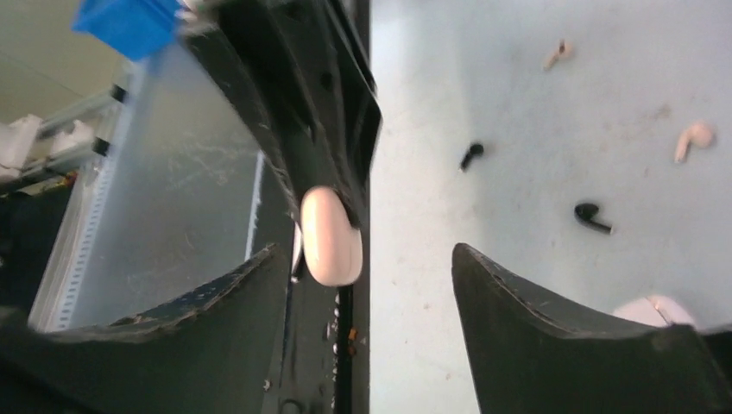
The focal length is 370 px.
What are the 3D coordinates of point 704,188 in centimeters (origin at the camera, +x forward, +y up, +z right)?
(26.9, 1.4, 24.6)

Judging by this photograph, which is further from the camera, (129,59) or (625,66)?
(129,59)

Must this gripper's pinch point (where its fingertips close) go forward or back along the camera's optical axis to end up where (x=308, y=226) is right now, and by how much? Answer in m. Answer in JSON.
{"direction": "forward", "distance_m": 0.041}

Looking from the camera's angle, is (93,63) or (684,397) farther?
(93,63)

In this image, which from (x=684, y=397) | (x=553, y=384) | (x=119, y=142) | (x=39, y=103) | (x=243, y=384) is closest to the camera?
(x=684, y=397)

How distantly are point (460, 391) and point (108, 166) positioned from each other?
27.60 inches

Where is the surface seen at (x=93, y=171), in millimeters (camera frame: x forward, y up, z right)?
(690, 68, -517)

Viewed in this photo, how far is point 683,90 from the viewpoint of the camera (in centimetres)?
29.9

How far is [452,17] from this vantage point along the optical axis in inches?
17.09

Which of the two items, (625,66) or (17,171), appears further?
(17,171)

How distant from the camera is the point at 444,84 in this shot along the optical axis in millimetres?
406

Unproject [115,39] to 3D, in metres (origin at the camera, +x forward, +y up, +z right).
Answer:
(0.715, 0.328, -0.494)

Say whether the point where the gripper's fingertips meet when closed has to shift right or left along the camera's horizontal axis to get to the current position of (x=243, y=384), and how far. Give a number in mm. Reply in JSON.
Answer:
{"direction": "left", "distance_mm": 34}

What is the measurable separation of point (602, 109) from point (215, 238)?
1.469ft

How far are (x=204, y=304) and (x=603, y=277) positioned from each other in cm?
29.0

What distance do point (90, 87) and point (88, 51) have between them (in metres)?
0.138

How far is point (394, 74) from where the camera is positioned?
1.455 ft

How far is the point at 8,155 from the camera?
0.780m

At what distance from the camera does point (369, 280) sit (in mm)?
368

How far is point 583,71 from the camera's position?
1.120 ft

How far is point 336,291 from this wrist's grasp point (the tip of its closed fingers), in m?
0.235

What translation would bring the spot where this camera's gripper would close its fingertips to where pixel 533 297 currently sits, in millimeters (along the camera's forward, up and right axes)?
(-60, -4, 40)

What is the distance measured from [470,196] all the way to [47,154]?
915 millimetres

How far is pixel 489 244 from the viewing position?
12.79 inches

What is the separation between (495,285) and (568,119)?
0.292m

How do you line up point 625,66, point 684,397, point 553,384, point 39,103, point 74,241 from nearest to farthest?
point 684,397 → point 553,384 → point 625,66 → point 74,241 → point 39,103

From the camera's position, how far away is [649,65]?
0.316 meters
